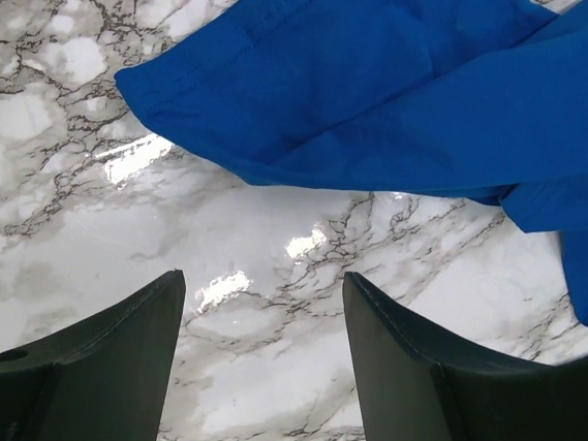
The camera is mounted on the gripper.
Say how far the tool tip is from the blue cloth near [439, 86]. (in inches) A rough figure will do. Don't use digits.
five inches
